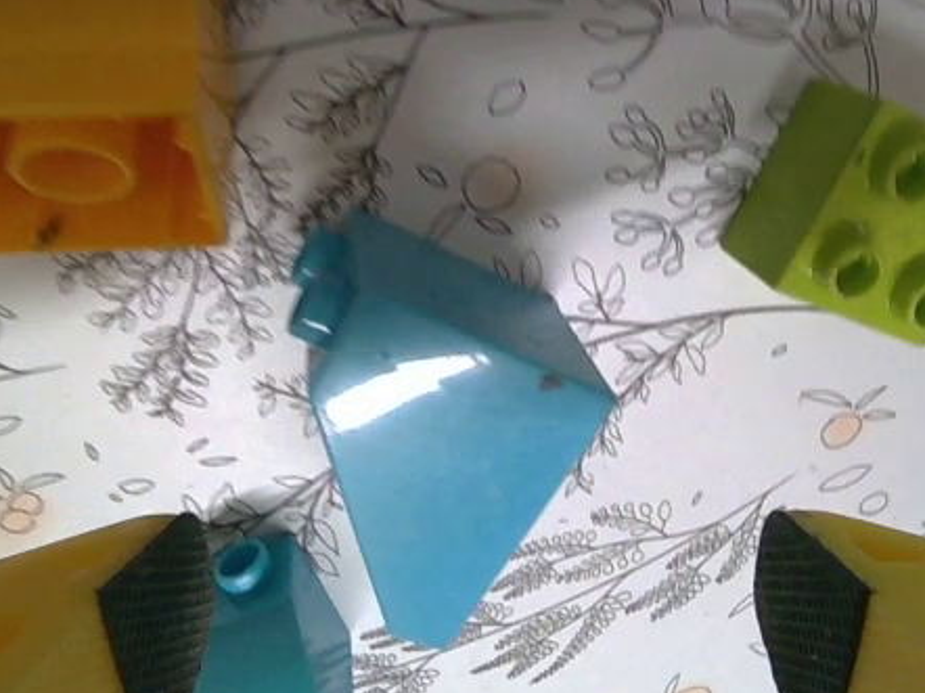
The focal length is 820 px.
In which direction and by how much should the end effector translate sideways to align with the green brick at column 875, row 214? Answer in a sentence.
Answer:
The left/right displacement of the green brick at column 875, row 214 relative to the tool tip is 5.9 cm to the right.
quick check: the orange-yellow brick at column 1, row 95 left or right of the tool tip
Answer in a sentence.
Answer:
Relative to my fingers, the orange-yellow brick at column 1, row 95 is on my left.
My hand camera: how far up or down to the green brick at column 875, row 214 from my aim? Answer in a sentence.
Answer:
In the gripper's own frame, the green brick at column 875, row 214's up/down displacement from the approach line is 2.4 cm up.
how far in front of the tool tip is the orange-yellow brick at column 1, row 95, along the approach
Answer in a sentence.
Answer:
The forward offset of the orange-yellow brick at column 1, row 95 from the gripper's fingertips along the gripper's axis is 0.8 cm.
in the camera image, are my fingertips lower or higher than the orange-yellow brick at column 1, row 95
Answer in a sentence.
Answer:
The fingertips are lower in the camera image.
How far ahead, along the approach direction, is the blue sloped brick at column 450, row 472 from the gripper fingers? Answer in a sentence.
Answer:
Measured along the approach axis, the fingertips are short of the blue sloped brick at column 450, row 472 by 1.5 cm.
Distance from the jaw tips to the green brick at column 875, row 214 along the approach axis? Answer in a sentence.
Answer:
The gripper's remaining advance to be level with the green brick at column 875, row 214 is 4.1 cm.
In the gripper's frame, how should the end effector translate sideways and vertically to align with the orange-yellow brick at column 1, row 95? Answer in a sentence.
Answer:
The alignment correction needed for the orange-yellow brick at column 1, row 95 in the gripper frame is 4.7 cm to the left and 5.1 cm up.
